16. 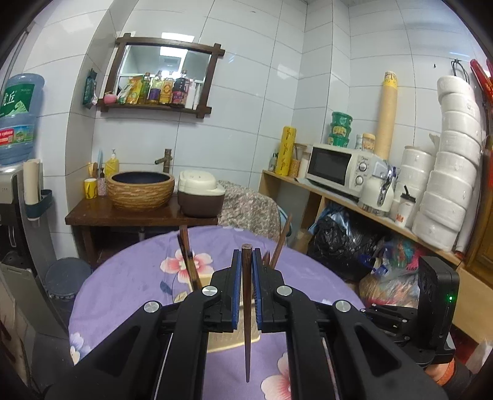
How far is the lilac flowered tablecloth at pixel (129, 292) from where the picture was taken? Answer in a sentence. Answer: The lilac flowered tablecloth at pixel (129, 292) lies at roughly 35.9cm from the camera.
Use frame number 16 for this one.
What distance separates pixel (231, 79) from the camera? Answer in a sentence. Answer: Seen from the camera, pixel (231, 79) lies at a depth of 111.4cm.
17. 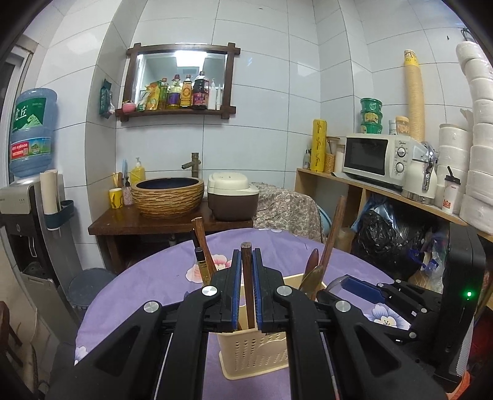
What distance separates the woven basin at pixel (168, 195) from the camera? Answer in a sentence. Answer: The z-distance from the camera to the woven basin at pixel (168, 195) is 74.5cm.
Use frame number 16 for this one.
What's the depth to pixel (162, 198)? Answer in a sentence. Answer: Pixel (162, 198) lies at roughly 85.5cm from the camera.
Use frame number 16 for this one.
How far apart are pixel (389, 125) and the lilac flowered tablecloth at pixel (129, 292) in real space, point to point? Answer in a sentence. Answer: A straight line from pixel (389, 125) to the lilac flowered tablecloth at pixel (129, 292) would be 143.1cm long.
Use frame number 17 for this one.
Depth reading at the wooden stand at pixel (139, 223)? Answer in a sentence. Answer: The wooden stand at pixel (139, 223) appears at a camera distance of 73.7cm.
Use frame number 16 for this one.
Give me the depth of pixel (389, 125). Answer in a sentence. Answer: The distance from the camera to pixel (389, 125) is 83.6cm.
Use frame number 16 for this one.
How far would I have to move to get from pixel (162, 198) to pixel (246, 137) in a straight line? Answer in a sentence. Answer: Pixel (162, 198) and pixel (246, 137) sit about 78.7cm from each other.
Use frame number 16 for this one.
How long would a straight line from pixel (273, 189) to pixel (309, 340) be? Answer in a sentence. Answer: In the real scene, pixel (273, 189) and pixel (309, 340) are separated by 154.2cm, point to point.
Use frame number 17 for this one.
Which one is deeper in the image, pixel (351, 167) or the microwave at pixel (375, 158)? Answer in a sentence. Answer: For the microwave at pixel (375, 158) versus pixel (351, 167), the deeper object is pixel (351, 167).
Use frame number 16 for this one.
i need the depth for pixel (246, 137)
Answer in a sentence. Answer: The range from the camera to pixel (246, 137) is 133.3cm.
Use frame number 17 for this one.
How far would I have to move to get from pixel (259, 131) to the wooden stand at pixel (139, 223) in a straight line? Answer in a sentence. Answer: In the real scene, pixel (259, 131) and the wooden stand at pixel (139, 223) are separated by 93.9cm, point to point.
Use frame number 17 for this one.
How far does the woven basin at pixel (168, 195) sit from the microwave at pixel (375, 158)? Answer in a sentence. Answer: Measured in 3D, the distance from the microwave at pixel (375, 158) to the woven basin at pixel (168, 195) is 100.6cm.
